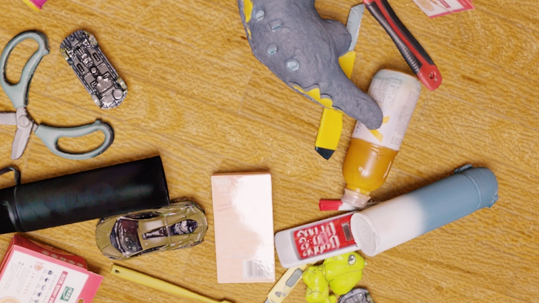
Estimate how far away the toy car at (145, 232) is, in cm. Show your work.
Edge pixels: (96, 244), (206, 218)
Real size across the view ≈ 15.8 cm
Size in pixels = √((206 − 96)² + (244 − 218)²) = 113 px
Focal length ≈ 600 px
Depth = focal length × real size ÷ size in pixels = 600 × 15.8 ÷ 113 = 83.9 cm
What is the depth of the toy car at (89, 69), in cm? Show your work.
Edge pixels: (70, 33), (119, 105)
Real size across the view ≈ 11.2 cm
Size in pixels = √((119 − 70)² + (105 − 33)²) = 87 px
Depth = focal length × real size ÷ size in pixels = 600 × 11.2 ÷ 87 = 77.2 cm
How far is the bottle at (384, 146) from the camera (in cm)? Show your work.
Edge pixels: (401, 72), (351, 209)
Real size across the view ≈ 20.1 cm
Size in pixels = √((401 − 351)² + (209 − 72)²) = 146 px
Depth = focal length × real size ÷ size in pixels = 600 × 20.1 ÷ 146 = 82.6 cm
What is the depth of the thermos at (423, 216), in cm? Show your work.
Edge pixels: (354, 238), (497, 180)
Real size across the view ≈ 21.8 cm
Size in pixels = √((497 − 354)² + (238 − 180)²) = 154 px
Depth = focal length × real size ÷ size in pixels = 600 × 21.8 ÷ 154 = 84.9 cm
